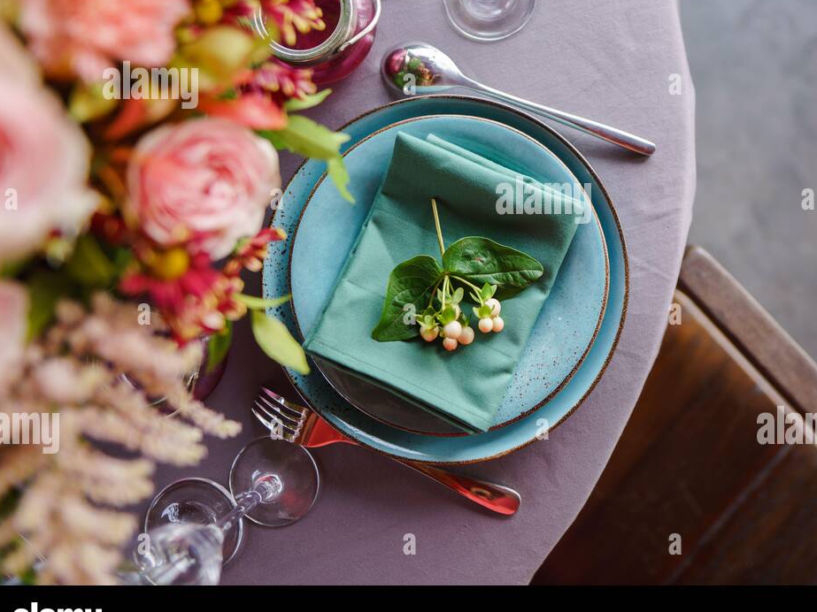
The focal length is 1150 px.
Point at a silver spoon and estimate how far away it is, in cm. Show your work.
Location: (444, 74)
Endpoints: (385, 58), (654, 148)
Apparent span = √((654 - 385)² + (148 - 58)²) = 284 px
Actual span ≈ 21.1 cm
Depth = focal length · actual span / apparent span = 1150 · 21.1 / 284 = 85.4 cm
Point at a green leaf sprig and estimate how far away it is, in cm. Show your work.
Location: (450, 290)
Endpoints: (372, 330), (532, 257)
Apparent span = √((532 - 372)² + (330 - 257)²) = 176 px
Actual span ≈ 12.2 cm
Depth = focal length · actual span / apparent span = 1150 · 12.2 / 176 = 79.7 cm
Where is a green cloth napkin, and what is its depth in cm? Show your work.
Location: (412, 236)
Endpoints: (410, 400), (470, 151)
Apparent span = √((470 - 410)² + (400 - 151)²) = 256 px
Actual span ≈ 17.9 cm
Depth = focal length · actual span / apparent span = 1150 · 17.9 / 256 = 80.4 cm
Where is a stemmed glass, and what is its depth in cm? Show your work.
Location: (218, 512)
Endpoints: (140, 568), (310, 455)
Apparent span = √((310 - 140)² + (568 - 455)²) = 204 px
Actual span ≈ 15.0 cm
Depth = focal length · actual span / apparent span = 1150 · 15.0 / 204 = 84.6 cm
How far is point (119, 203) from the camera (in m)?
0.586
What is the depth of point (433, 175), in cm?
80.0
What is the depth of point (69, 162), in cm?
52.8
